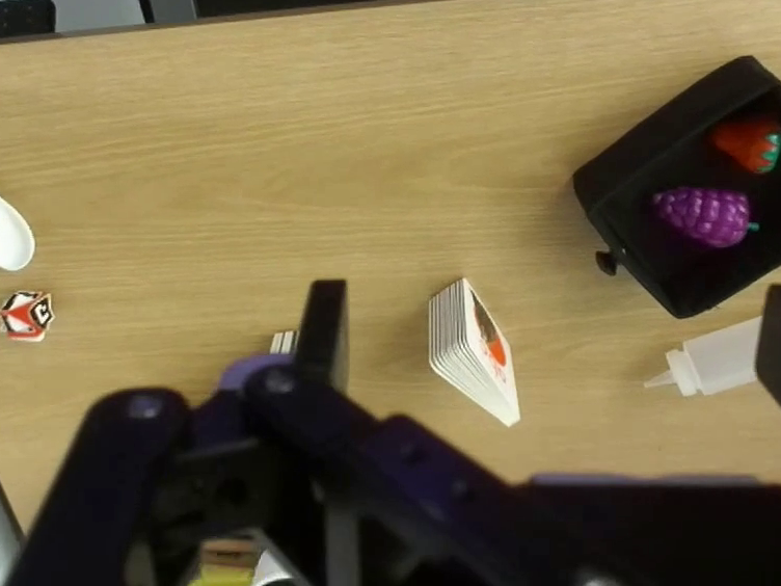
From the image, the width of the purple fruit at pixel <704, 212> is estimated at 0.04 m.
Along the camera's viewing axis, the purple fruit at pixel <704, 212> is 0.62 m out.
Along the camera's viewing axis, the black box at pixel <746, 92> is 0.54 m out.
